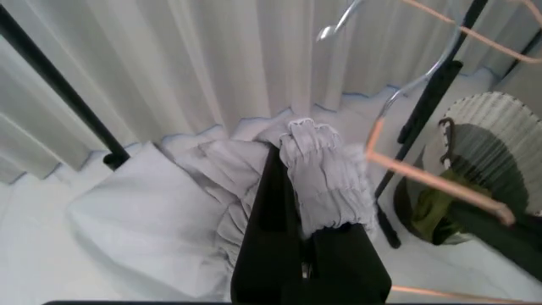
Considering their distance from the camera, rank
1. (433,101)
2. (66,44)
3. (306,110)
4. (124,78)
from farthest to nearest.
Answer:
1. (306,110)
2. (124,78)
3. (66,44)
4. (433,101)

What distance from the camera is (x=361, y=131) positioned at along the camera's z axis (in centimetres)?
143.8

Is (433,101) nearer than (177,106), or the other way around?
(433,101)

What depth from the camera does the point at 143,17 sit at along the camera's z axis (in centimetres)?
95.4

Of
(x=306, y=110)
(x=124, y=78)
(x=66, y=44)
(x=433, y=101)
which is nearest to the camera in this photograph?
(x=433, y=101)

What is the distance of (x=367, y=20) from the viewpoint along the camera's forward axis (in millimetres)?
1165

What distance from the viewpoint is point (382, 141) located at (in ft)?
4.513

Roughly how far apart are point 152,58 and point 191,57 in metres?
0.154

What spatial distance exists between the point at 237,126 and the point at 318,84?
474mm

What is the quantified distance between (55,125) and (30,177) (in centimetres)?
37.1

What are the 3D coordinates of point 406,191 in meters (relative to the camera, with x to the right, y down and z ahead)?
(0.532, 0.148, 1.069)

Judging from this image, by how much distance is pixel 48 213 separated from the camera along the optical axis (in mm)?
1266

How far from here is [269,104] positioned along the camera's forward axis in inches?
55.85

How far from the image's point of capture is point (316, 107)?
155.4 cm

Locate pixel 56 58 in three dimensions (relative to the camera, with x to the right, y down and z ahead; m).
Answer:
(-0.754, -0.336, 0.962)

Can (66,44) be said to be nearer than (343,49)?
Yes

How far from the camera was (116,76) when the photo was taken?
1.108 metres

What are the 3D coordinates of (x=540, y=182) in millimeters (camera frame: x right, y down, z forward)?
(813, 86, 819)

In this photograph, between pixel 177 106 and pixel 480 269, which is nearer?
pixel 480 269

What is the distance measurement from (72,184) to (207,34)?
0.999 metres

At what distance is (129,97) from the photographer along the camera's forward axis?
119.9cm

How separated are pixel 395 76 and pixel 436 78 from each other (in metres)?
0.964

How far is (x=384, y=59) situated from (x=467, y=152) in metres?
0.573
